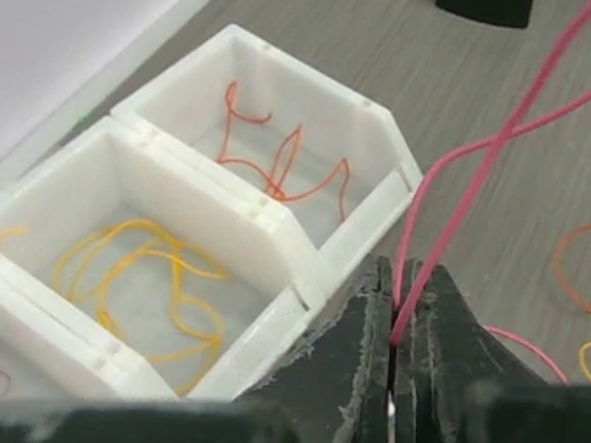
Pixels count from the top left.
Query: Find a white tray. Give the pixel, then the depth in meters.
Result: 281,228, 0.468 m
